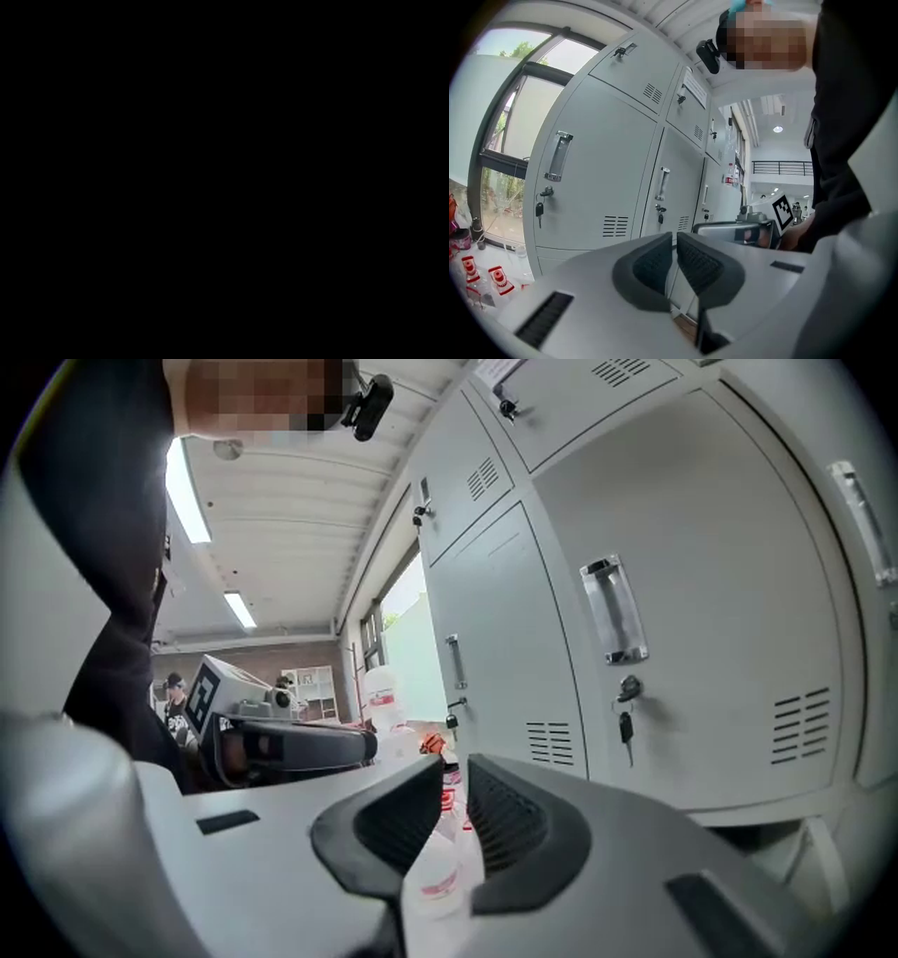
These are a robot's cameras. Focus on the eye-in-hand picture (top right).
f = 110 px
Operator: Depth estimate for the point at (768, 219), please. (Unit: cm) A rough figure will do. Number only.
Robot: 14
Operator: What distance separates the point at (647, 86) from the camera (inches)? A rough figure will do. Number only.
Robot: 12
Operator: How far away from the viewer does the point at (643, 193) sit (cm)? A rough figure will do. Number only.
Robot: 32
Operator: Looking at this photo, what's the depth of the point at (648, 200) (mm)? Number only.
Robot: 328
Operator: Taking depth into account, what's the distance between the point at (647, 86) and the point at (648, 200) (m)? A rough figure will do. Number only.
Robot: 0.40
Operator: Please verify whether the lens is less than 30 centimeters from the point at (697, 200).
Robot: no
